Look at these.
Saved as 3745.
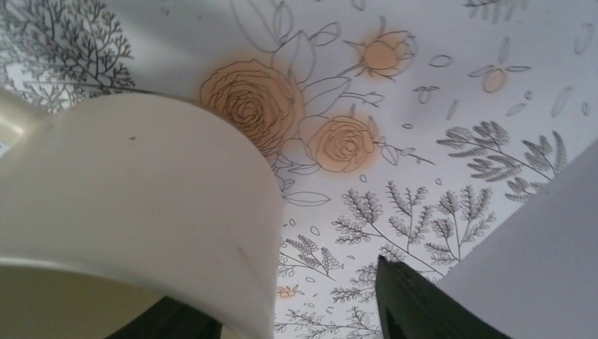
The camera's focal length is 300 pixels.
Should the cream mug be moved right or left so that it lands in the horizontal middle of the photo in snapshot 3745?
right
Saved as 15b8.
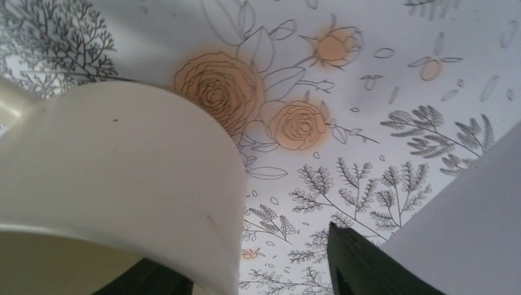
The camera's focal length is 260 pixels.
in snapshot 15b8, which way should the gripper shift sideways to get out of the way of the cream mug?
right
